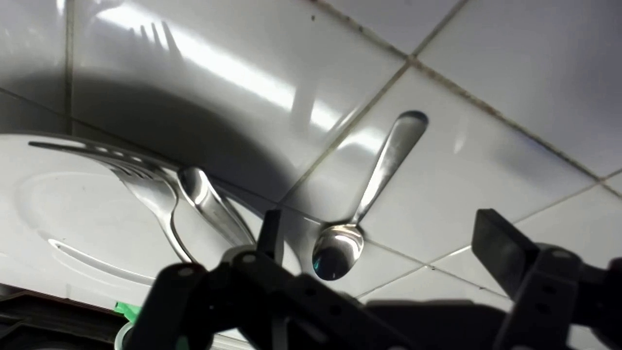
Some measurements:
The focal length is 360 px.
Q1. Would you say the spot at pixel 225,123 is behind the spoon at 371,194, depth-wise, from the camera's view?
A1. No.

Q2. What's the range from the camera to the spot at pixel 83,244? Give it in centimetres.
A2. 24.3 centimetres.

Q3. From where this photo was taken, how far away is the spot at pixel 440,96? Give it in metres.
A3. 0.134 metres.

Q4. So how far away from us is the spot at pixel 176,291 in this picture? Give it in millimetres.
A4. 98 millimetres.

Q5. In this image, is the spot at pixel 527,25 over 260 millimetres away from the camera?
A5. No.

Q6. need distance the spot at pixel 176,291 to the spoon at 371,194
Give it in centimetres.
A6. 11.3 centimetres.

